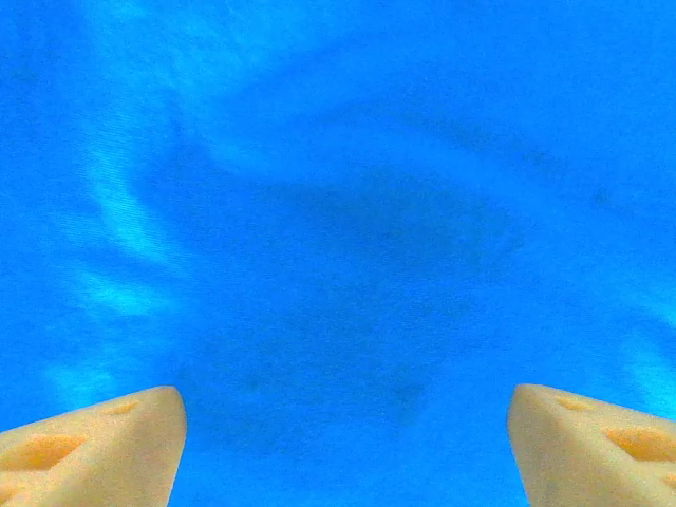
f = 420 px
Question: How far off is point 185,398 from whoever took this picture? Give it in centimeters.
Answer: Its depth is about 12.9 cm.

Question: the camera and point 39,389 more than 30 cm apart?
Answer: Nope

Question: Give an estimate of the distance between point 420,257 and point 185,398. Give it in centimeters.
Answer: roughly 8.5 cm

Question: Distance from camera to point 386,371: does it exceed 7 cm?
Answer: Yep

